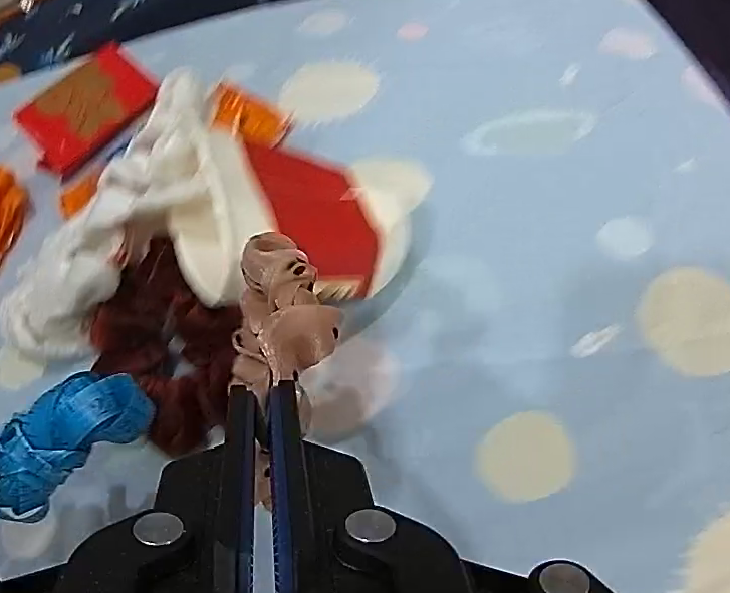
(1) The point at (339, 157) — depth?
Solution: 317mm
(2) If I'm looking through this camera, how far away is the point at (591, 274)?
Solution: 249mm
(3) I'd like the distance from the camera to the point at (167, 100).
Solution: 232mm
